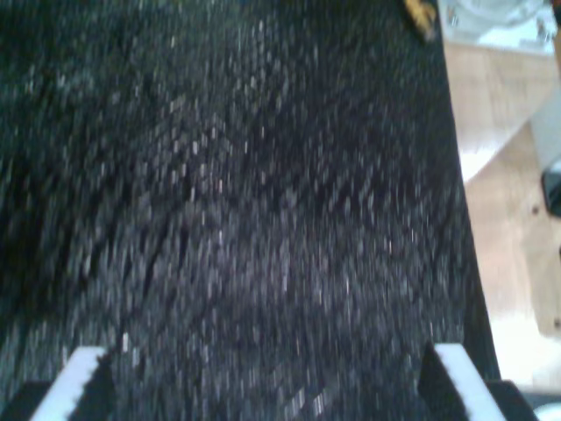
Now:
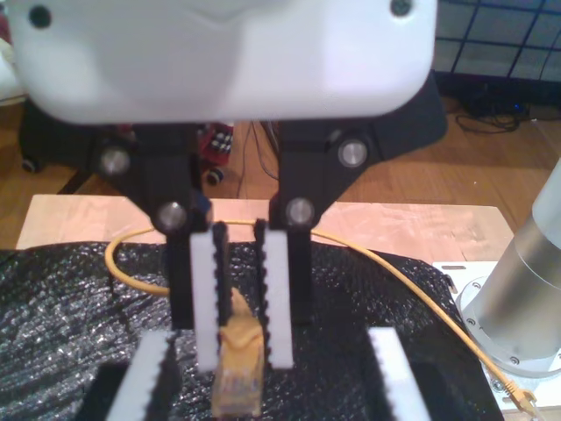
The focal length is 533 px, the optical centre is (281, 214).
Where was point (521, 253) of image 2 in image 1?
out of view
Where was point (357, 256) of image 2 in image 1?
out of view
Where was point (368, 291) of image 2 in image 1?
out of view
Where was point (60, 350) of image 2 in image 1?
out of view
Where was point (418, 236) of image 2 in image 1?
out of view
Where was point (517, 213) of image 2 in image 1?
out of view
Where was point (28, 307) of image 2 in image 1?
out of view
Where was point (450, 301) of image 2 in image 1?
out of view
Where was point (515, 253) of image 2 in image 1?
out of view
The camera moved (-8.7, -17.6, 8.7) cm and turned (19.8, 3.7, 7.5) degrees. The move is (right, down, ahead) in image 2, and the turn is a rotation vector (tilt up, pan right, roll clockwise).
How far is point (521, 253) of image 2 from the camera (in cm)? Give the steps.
Same point in image 1: out of view, so can't triangulate
Depth ≈ 50.5 cm
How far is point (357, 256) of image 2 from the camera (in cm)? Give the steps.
Same point in image 1: out of view, so can't triangulate
Depth ≈ 55.3 cm
